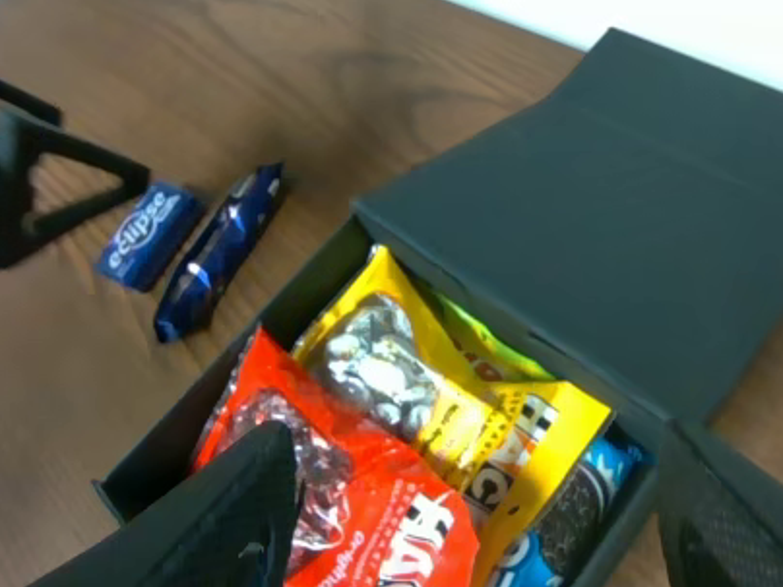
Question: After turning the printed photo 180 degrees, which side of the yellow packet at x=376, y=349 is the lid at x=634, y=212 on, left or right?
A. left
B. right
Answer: A.

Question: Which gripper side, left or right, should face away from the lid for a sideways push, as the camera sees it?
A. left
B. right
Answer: A.

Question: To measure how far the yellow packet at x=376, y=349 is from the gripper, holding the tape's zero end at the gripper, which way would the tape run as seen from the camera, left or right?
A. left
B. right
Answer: A.

